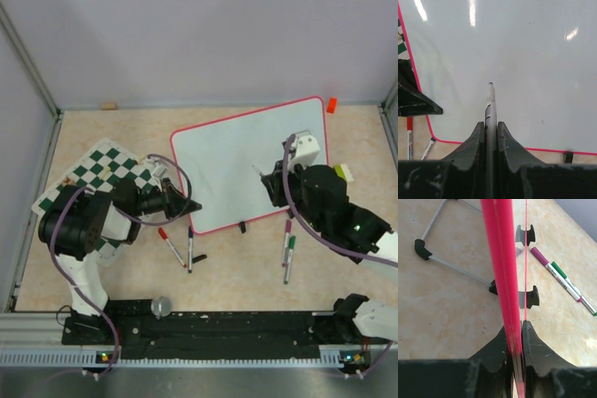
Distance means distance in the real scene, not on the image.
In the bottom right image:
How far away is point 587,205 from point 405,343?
720 mm

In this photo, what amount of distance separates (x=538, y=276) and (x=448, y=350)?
0.214 metres

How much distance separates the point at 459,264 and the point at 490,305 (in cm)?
6.7

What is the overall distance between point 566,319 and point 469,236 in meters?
0.209

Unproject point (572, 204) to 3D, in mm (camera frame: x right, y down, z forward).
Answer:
(264, -332, 674)

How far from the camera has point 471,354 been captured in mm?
208

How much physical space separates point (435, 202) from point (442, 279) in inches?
5.28

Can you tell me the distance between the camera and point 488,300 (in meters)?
0.257

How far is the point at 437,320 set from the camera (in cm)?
20.7

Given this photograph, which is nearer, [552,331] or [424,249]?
[424,249]

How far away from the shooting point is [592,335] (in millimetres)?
352

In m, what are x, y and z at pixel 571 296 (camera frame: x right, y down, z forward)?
(0.147, -0.004, 0.379)

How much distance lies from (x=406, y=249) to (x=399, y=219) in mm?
44

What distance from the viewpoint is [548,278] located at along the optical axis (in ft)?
1.198

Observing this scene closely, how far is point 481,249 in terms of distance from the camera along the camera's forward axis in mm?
300

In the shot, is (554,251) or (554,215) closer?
(554,251)

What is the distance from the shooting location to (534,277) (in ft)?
1.121

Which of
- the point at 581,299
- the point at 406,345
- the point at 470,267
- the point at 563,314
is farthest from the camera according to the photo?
the point at 581,299

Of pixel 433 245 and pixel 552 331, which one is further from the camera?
pixel 552 331

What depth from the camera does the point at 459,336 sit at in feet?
0.694

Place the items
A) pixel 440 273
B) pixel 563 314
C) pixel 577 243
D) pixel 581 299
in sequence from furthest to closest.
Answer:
1. pixel 577 243
2. pixel 581 299
3. pixel 563 314
4. pixel 440 273

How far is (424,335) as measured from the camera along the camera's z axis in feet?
0.633

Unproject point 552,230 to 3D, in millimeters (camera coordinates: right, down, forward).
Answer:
(140, -173, 491)
